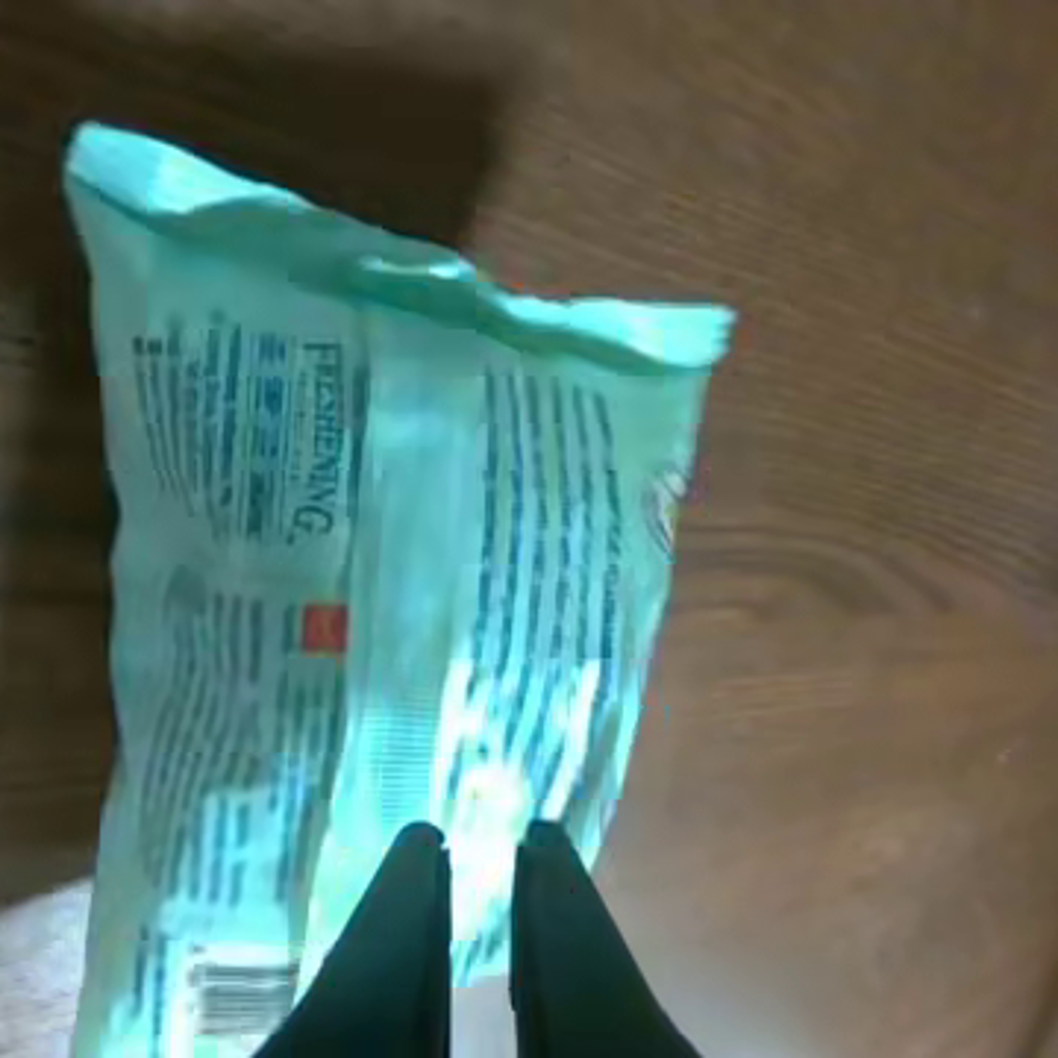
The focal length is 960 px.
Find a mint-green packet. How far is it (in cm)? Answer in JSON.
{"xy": [389, 530], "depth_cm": 11.0}
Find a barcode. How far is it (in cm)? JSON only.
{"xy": [233, 997], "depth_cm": 11.4}
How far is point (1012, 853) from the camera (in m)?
0.420
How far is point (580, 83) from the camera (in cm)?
15.2
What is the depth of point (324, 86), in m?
0.127
